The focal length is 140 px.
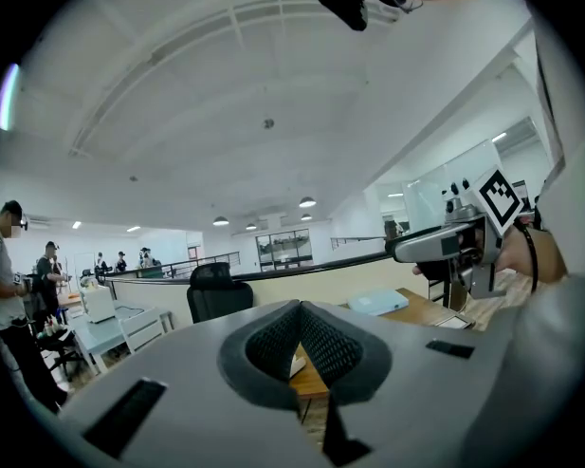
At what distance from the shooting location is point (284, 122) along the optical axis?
8.299 feet

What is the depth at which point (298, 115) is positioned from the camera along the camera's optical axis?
2.351 meters

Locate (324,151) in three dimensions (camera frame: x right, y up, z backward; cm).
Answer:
(92.2, 239.9, -373.8)

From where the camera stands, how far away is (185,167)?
327.6cm

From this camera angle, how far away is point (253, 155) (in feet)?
11.454

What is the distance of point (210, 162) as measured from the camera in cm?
339.8

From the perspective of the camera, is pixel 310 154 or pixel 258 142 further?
pixel 310 154

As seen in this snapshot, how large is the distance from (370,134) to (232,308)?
315.6 cm

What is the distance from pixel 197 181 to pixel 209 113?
280.3 centimetres

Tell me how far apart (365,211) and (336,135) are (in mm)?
2181

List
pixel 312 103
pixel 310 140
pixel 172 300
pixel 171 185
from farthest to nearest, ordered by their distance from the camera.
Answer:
pixel 171 185, pixel 310 140, pixel 312 103, pixel 172 300

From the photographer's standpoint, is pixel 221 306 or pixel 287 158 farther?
pixel 287 158

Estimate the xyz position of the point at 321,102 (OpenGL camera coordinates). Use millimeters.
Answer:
(525, 2441, -2063)

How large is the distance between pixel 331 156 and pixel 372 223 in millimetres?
2363

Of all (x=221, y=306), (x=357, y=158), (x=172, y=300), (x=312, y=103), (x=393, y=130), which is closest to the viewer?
(x=221, y=306)

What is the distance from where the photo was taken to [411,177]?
3.300 m

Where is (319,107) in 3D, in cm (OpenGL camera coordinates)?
(48.8, 242.3, -217.4)

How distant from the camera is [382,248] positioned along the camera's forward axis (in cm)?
247.4

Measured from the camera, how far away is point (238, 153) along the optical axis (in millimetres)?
3283

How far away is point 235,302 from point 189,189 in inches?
195.90

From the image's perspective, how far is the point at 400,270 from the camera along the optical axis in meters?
0.902

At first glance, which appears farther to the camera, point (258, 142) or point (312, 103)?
point (258, 142)

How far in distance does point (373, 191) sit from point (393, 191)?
3.030 ft
